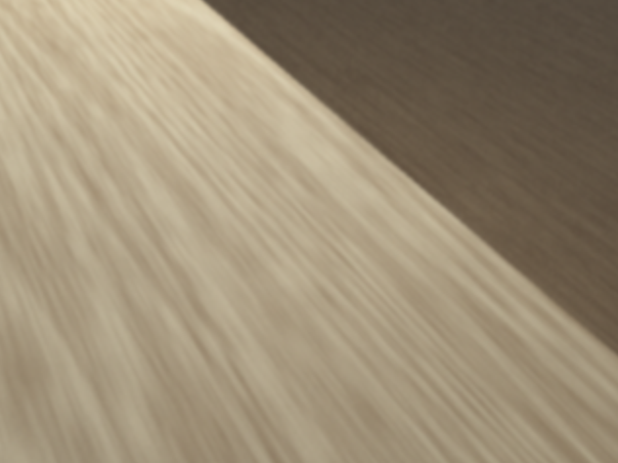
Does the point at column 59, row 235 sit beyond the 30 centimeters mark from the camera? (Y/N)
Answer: N
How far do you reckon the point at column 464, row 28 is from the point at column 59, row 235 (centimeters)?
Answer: Approx. 237.9 centimeters
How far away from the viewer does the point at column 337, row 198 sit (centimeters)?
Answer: Approx. 22.9 centimeters
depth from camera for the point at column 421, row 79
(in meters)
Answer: Approx. 1.939 meters
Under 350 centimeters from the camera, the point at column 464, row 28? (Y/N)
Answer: Y
